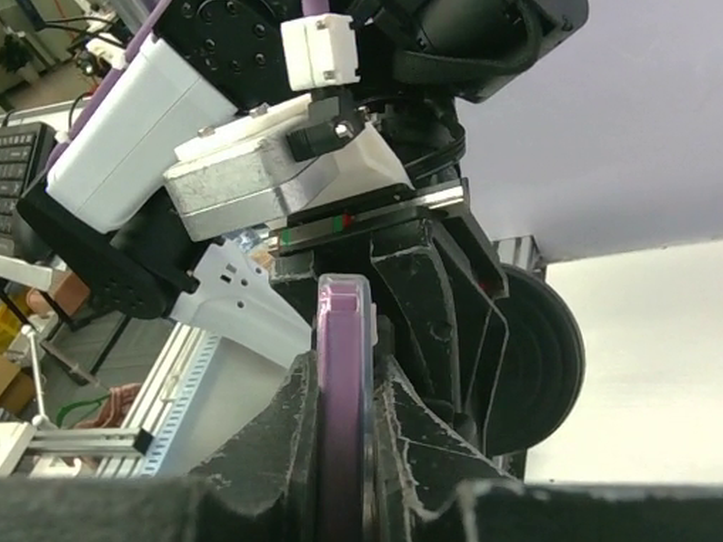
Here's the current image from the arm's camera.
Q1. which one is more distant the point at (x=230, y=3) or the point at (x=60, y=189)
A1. the point at (x=60, y=189)

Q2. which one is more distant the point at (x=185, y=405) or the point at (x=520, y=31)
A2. the point at (x=185, y=405)

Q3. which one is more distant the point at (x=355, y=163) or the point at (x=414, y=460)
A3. the point at (x=355, y=163)

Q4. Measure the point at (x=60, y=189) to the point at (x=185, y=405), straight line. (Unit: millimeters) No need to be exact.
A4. approximately 532 millimeters

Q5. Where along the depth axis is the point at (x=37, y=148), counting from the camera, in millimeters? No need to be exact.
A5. approximately 636 millimeters

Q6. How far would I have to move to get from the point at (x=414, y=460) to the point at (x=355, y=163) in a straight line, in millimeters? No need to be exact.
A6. approximately 144 millimeters

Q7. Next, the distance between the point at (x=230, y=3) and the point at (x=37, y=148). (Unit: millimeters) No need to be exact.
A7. approximately 481 millimeters

